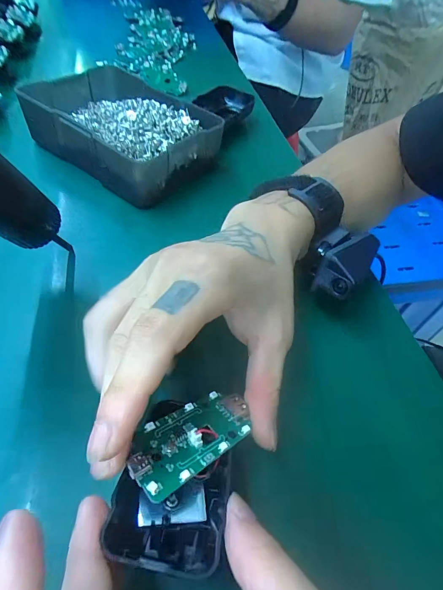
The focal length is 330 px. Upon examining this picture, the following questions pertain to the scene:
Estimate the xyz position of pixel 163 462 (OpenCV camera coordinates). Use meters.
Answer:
(-0.025, 0.072, 0.141)

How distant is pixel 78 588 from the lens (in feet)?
0.33

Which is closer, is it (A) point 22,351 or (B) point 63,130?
(A) point 22,351

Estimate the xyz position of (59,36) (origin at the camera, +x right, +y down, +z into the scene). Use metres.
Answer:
(-0.259, -0.415, 0.527)

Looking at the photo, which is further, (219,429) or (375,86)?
(375,86)

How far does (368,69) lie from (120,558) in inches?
53.80

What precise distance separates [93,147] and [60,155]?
54mm

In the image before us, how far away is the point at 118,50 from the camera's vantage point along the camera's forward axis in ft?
1.60

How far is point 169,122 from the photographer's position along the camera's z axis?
309 mm

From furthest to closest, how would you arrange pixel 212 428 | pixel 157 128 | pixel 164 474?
pixel 157 128, pixel 212 428, pixel 164 474

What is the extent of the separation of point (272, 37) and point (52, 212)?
0.78m

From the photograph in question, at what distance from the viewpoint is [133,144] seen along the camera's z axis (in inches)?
11.24

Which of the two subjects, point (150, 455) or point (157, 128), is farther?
point (157, 128)

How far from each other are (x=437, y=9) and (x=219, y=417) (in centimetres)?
165.7

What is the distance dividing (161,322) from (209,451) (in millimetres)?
68

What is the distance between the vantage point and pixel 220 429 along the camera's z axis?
161 mm

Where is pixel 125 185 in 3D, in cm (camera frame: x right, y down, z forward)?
(-7.9, -9.0, 27.2)

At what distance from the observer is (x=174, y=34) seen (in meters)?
0.52

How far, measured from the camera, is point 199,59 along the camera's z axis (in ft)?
1.84

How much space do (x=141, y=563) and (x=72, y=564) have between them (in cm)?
2.2

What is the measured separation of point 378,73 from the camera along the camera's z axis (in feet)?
3.54

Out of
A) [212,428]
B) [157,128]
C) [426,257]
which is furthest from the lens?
[426,257]

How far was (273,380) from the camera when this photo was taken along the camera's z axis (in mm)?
169
